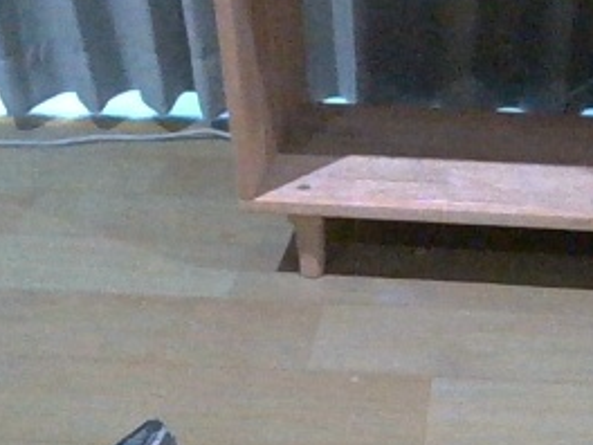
Q: Estimate the camera's range to the spot at pixel x=544, y=351.
A) 944 millimeters
B) 492 millimeters
A: A)
Q: Estimate the camera's range to the spot at pixel x=64, y=120.
A) 297 millimeters
B) 503 millimeters
C) 1448 millimeters
D) 854 millimeters
A: C)
Q: Estimate the camera's range to the spot at pixel x=135, y=183.
A) 530 millimeters
B) 838 millimeters
C) 1325 millimeters
D) 335 millimeters
A: C)
Q: Estimate the camera's range to the spot at pixel x=277, y=174.
A) 512 millimeters
B) 242 millimeters
C) 1085 millimeters
A: C)
Q: Estimate the camera's range to the spot at pixel x=111, y=419.
A) 913 millimeters
B) 438 millimeters
C) 3961 millimeters
D) 1901 millimeters
A: A)
Q: Estimate the camera's range to the spot at pixel x=84, y=288.
A) 1110 millimeters
B) 549 millimeters
A: A)
